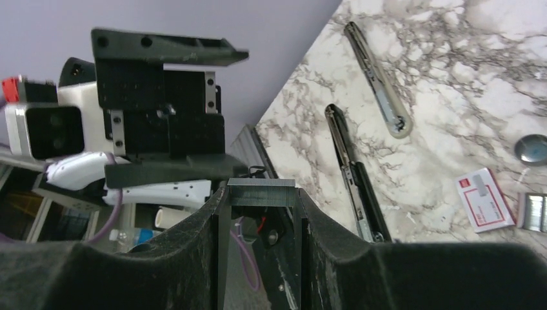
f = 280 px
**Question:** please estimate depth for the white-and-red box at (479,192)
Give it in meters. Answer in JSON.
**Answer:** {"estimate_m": 0.323}

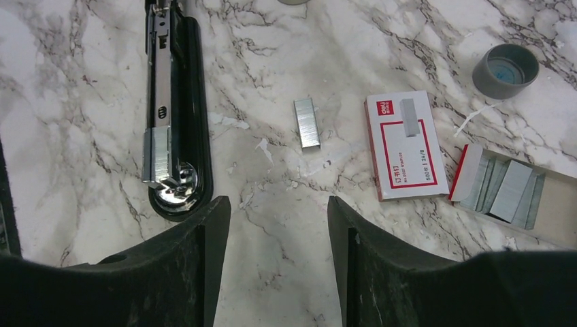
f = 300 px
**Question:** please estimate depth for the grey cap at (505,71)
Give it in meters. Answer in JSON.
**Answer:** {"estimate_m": 0.192}

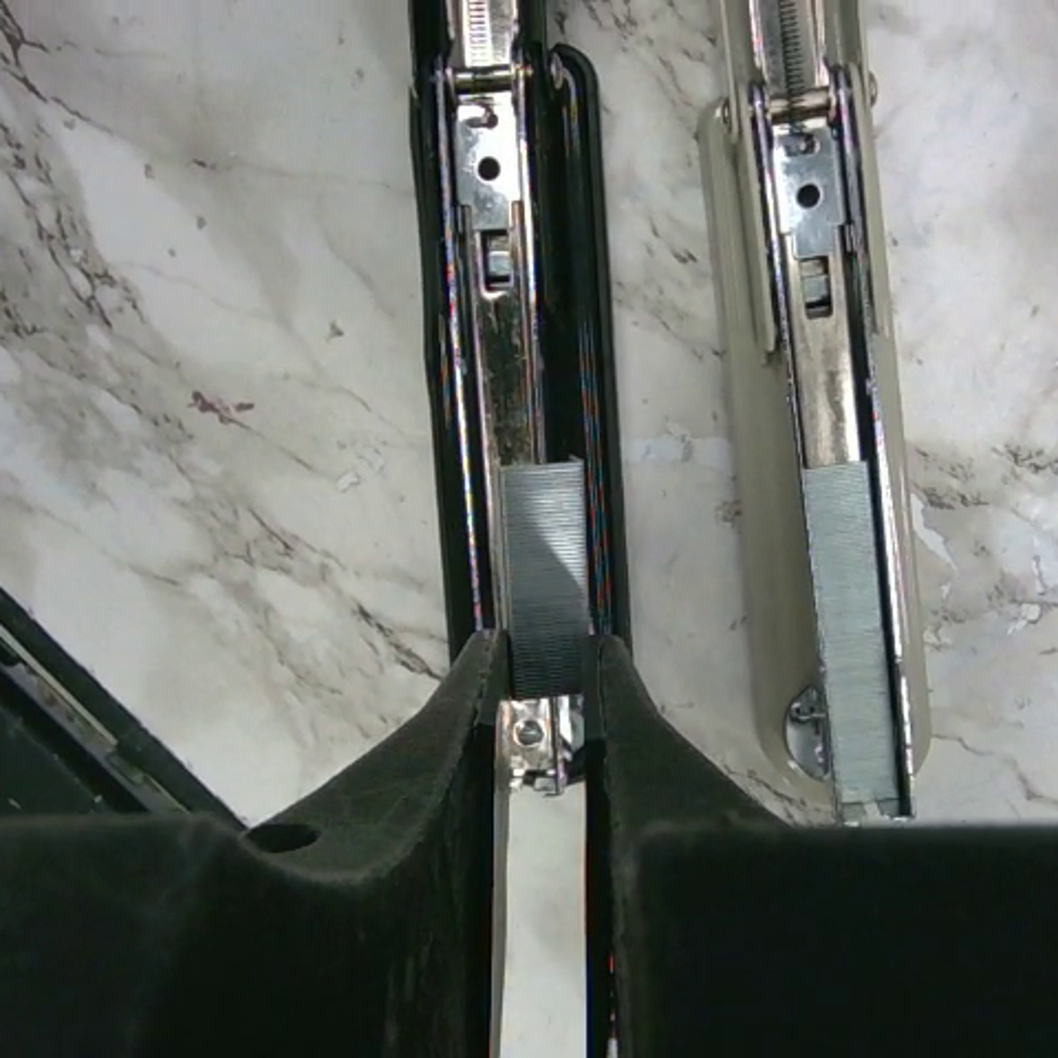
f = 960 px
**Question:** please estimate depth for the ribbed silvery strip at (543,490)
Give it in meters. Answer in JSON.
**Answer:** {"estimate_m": 0.143}

